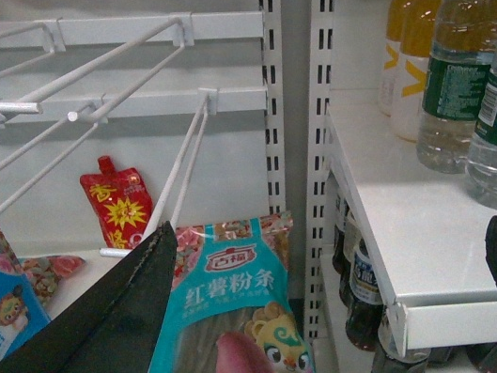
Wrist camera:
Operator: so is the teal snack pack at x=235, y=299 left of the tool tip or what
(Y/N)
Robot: Y
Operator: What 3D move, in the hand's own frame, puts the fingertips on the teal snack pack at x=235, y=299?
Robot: left 0.085 m, then down 0.342 m, then forward 0.252 m
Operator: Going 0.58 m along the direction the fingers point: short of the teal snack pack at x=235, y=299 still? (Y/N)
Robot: N
